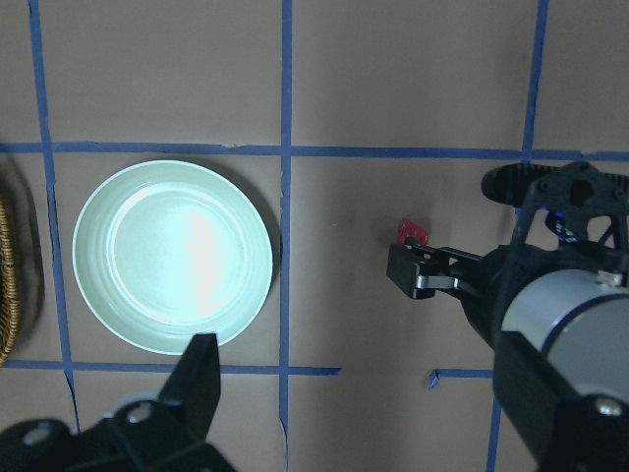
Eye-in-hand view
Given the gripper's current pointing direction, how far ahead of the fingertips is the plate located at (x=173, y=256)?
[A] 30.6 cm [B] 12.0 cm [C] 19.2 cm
A
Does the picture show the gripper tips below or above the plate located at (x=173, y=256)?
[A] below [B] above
A
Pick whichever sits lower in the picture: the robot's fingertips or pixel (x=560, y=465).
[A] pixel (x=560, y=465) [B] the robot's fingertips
A
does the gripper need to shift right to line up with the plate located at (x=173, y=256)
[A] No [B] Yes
A
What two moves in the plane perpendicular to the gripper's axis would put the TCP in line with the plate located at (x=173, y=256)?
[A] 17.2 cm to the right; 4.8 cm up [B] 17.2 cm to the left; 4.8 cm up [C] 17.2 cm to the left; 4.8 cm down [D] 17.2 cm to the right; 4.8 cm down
C
